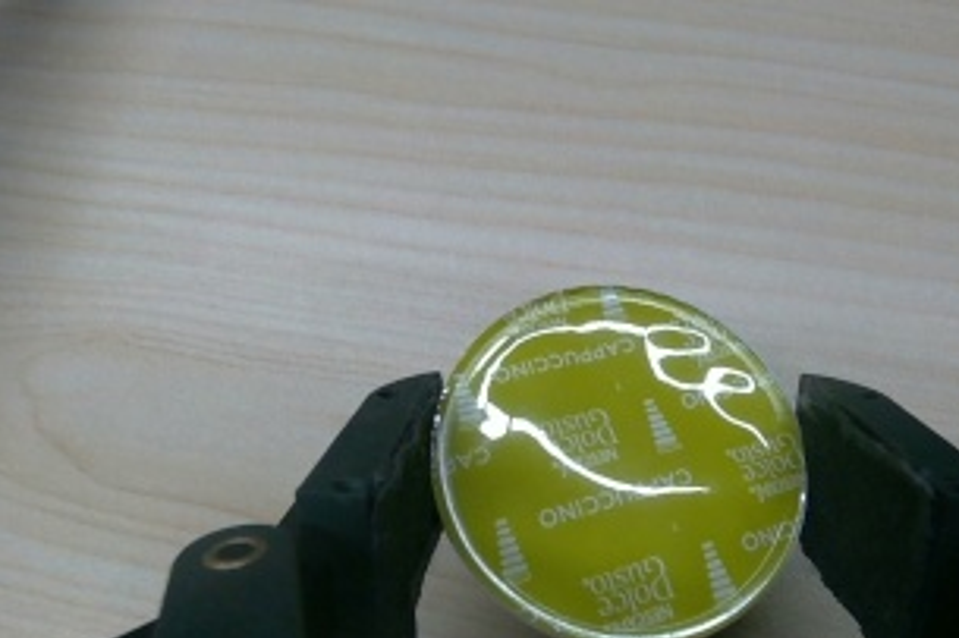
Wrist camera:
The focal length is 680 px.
Q1. Tell me the width of the glossy yellow-green foil lid at (620, 463) in the real world. I need it in centimetres. Number only.
A1. 4.6

